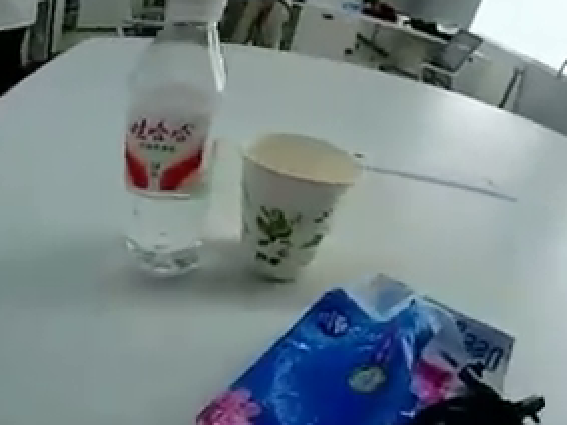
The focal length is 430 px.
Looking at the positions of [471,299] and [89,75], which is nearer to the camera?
[471,299]

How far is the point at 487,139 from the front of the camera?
2.381ft

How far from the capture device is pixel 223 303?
0.833 ft

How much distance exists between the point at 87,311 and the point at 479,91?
12.304ft

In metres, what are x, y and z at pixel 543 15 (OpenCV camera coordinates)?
(2.120, -1.930, 2.974)

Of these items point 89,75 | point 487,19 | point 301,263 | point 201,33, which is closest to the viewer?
point 201,33

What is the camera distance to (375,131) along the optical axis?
58.2 centimetres

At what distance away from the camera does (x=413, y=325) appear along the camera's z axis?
19.9 cm

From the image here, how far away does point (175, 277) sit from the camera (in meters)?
0.27

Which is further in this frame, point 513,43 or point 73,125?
point 513,43

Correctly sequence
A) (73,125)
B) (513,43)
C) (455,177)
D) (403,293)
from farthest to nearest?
1. (513,43)
2. (455,177)
3. (73,125)
4. (403,293)

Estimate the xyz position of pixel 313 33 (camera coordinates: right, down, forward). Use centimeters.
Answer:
(16.0, -134.5, 295.6)

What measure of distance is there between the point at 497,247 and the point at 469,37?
10.034 ft

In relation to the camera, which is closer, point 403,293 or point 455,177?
point 403,293

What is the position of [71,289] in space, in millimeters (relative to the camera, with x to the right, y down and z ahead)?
(-137, 40, 243)

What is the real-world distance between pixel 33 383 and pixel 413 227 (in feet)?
1.07

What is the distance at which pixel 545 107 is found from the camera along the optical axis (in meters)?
1.46

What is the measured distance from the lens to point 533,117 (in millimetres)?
1459

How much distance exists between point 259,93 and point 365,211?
324mm

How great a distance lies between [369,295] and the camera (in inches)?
9.56

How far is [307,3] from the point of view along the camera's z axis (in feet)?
9.20

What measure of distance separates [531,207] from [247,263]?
41.3 centimetres
